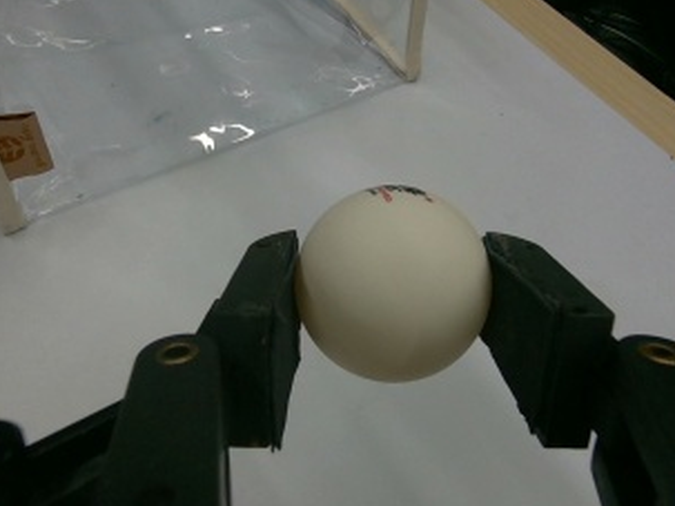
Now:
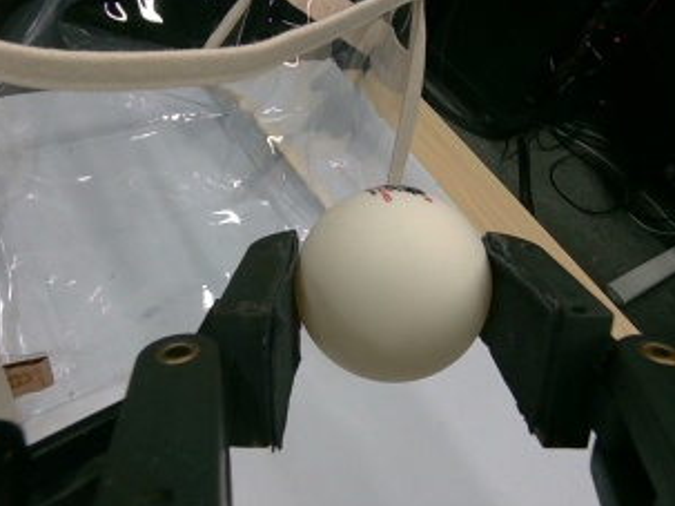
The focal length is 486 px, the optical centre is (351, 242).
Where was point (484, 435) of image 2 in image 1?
[559, 226]
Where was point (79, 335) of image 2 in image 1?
[81, 141]
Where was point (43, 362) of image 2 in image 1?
[31, 120]
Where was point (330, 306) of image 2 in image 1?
moved
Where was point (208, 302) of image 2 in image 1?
[225, 106]
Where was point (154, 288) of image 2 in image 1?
[162, 96]
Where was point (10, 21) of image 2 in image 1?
out of view
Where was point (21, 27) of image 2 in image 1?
out of view
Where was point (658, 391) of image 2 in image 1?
on the gripper
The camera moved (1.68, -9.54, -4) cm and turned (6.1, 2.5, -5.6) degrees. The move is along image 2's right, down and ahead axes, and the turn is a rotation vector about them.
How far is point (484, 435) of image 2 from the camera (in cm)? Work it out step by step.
Match in image 1: (559, 226)
Lens distortion: small
Without the rotation = (559, 226) rotated by (-6.1, -2.5, 5.6) degrees = (533, 297)
Parallax in y = 297 - 435 = -138 px
Pixels from centre = 297 - 242 = 55 px
Depth = (focal length · move down - pixels from centre · move ahead) / parallax = (486 · (-9.54) - 55 · (-4)) / (-138) = (-4636.44 - (-220)) / (-138) = -4416.44 / (-138) = 32.0 cm
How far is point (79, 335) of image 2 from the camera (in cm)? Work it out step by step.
Match in image 1: (81, 141)
Lens distortion: small
Without the rotation = (81, 141) rotated by (-6.1, -2.5, 5.6) degrees = (67, 165)
Parallax in y = 165 - 335 = -170 px
Pixels from centre = 165 - 242 = -77 px
Depth = (focal length · move down - pixels from centre · move ahead) / parallax = (486 · (-9.54) - (-77) · (-4)) / (-170) = (-4636.44 - 308) / (-170) = -4944.44 / (-170) = 29.1 cm
